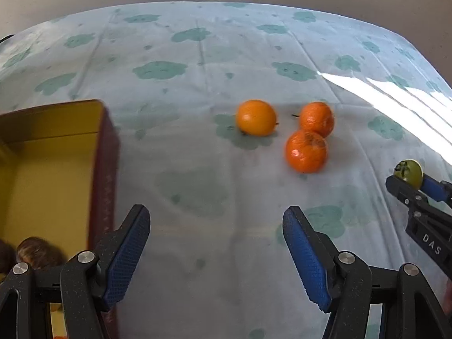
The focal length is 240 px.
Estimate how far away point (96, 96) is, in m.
0.267
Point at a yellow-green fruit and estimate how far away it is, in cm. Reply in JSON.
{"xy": [409, 170], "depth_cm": 17.9}
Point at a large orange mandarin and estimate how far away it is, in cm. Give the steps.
Position in the image: (307, 147)
Edges: (306, 130), (306, 172)
Size in pixels = 172 - 130 = 42 px
Actual size ≈ 3.8 cm
Depth = focal length · actual size / size in pixels = 240 · 3.8 / 42 = 21.7 cm
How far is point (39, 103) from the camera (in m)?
0.258
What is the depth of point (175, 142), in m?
0.235
